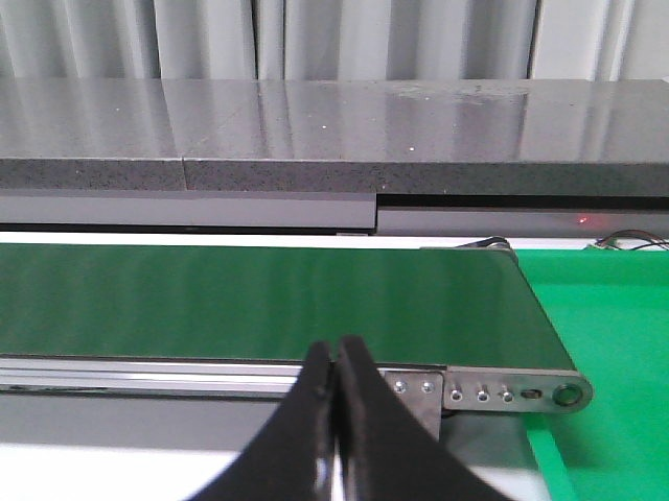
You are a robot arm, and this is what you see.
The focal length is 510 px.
Q1. What distance is pixel 243,156 from the camera at?
[1] 96 centimetres [2] 60 centimetres
A1. 2

Q2. Please identify which of pixel 554,231 and pixel 113,380 is nearest the camera.
[1] pixel 554,231 [2] pixel 113,380
A2. 2

Q3. Given pixel 361,22 and pixel 186,160, return the one closer to the camera.
[1] pixel 361,22 [2] pixel 186,160
A3. 2

Q4. Is pixel 499,24 at less than 50 centimetres from the camera?
[1] Yes [2] No
A4. 2

Q5. What's the z-distance of pixel 607,287 from the camera?
[1] 50 centimetres [2] 83 centimetres
A5. 1

Q6. From pixel 361,22, how far is pixel 186,160?
[1] 70 centimetres [2] 41 centimetres
A6. 1

Q7. How far would I have to move to get from pixel 113,380 to pixel 607,287 in a straight line?
[1] 44 centimetres [2] 73 centimetres
A7. 1

Q8. how far is it pixel 499,24 to pixel 243,156
[1] 152 centimetres [2] 304 centimetres [3] 76 centimetres [4] 608 centimetres
A8. 3

